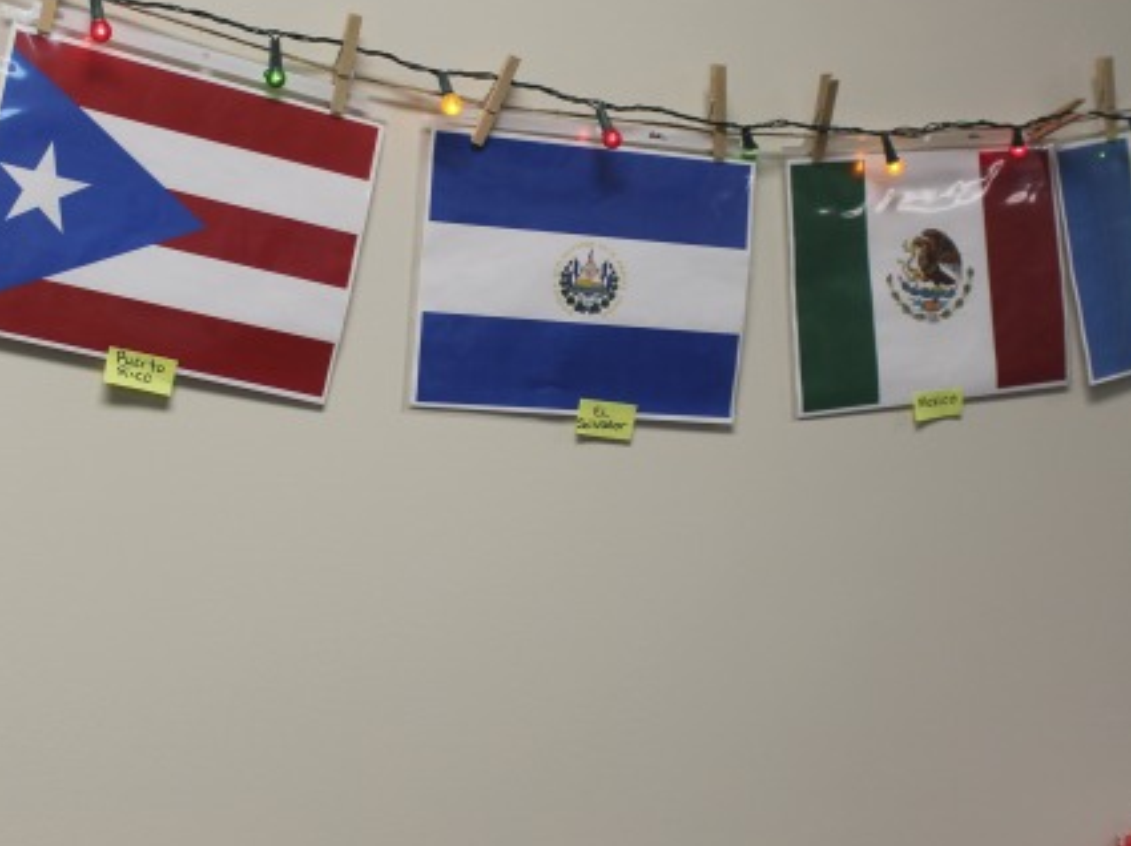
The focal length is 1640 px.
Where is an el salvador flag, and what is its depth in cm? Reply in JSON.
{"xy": [581, 278], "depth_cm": 129.3}
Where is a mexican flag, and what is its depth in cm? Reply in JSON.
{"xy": [924, 278], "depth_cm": 140.2}
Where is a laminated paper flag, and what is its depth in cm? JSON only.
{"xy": [166, 219], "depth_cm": 117.6}
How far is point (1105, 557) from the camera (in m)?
1.488
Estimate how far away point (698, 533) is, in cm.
133.7
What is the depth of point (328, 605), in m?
1.225
